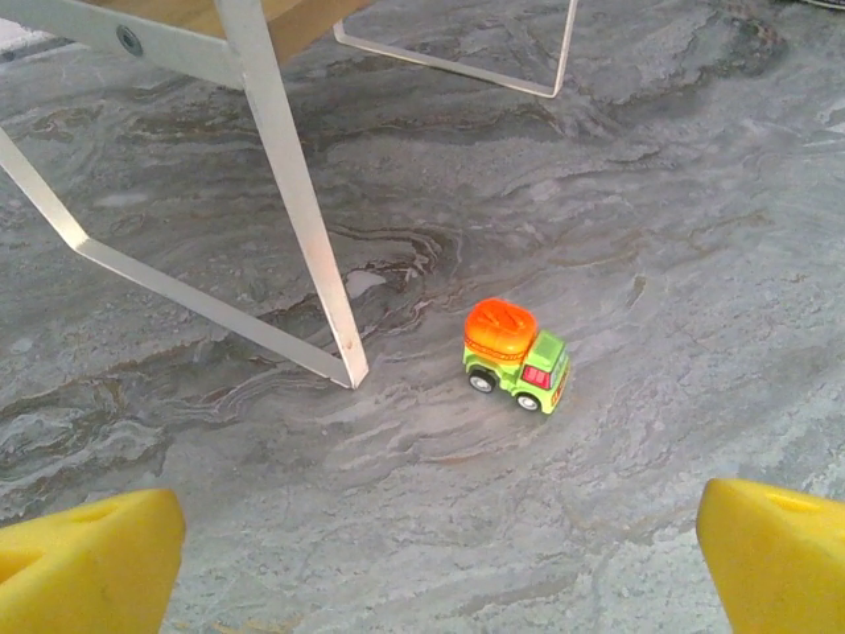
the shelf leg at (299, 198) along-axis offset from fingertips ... 88 mm
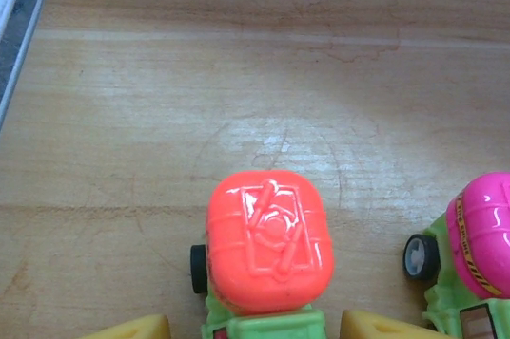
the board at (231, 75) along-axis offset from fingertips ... 69 mm
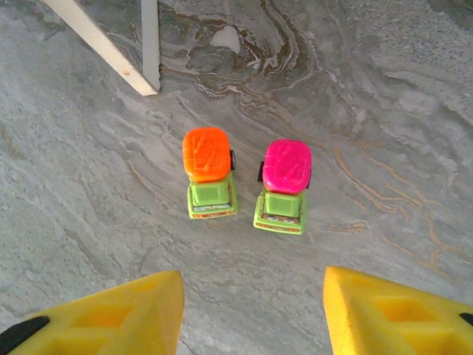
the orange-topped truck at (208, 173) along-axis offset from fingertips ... 75 mm
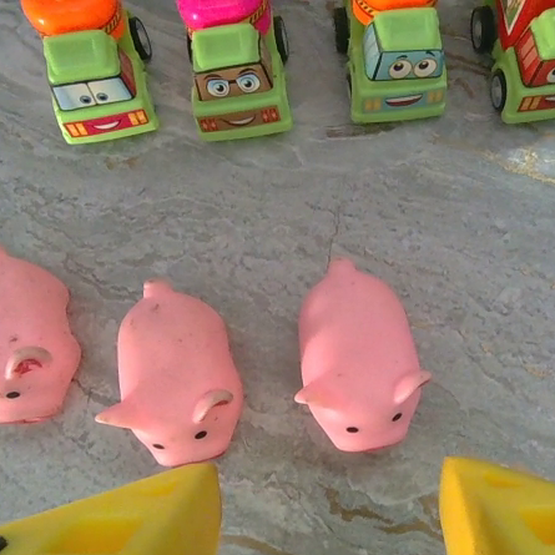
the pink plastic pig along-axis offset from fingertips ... 31 mm
